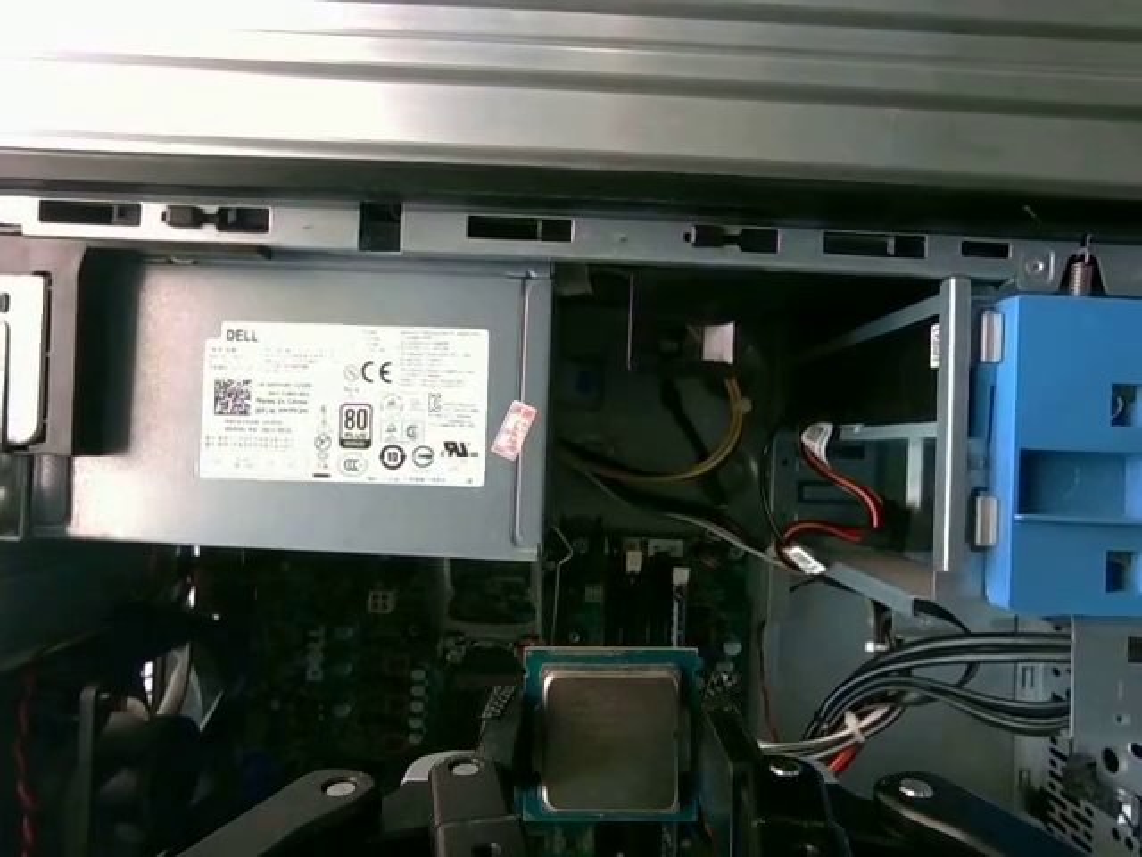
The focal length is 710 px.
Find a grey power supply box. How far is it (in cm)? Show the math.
Location: (306, 411)
Endpoints: (104, 395), (543, 414)
Apparent size = √((543 - 104)² + (414 - 395)²) = 439 px
Actual size ≈ 12.0 cm
Depth = focal length × actual size / apparent size = 710 × 12.0 / 439 = 19.4 cm
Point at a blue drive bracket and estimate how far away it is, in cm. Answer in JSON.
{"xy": [1071, 456], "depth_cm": 18.2}
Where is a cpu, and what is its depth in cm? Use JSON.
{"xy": [611, 732], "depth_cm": 15.0}
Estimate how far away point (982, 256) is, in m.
0.18
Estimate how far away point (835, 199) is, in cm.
18.0
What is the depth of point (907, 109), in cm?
18.1
